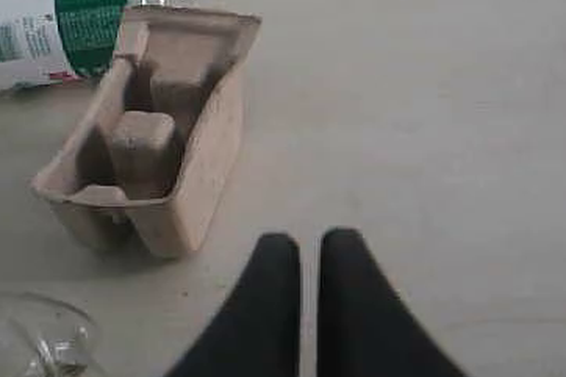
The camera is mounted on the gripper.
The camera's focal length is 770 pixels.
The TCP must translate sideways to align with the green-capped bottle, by 5.5 inches to the left.
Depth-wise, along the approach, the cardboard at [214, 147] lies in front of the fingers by 8.2 inches.
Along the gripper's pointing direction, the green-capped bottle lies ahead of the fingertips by 11.2 inches.
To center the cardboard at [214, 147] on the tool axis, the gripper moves 1.5 inches to the left and 3.0 inches down.
